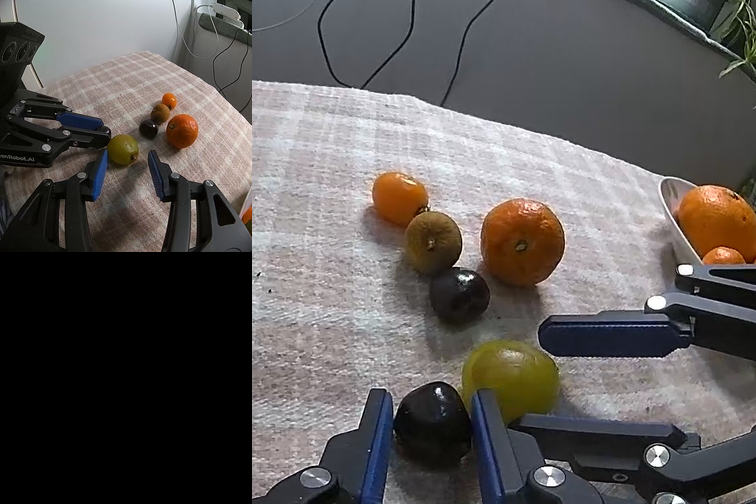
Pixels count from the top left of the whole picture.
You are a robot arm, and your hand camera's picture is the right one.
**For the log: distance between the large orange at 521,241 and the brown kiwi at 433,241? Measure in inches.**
Estimated: 1.5 inches.

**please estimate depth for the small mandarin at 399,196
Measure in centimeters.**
18.3 centimeters.

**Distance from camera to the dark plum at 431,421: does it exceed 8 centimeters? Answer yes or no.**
yes

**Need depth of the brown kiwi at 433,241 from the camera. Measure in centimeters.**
That's 16.7 centimeters.

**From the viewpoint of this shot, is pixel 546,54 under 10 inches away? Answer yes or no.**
no

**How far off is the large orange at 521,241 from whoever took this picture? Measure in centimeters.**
It's roughly 17.4 centimeters from the lens.

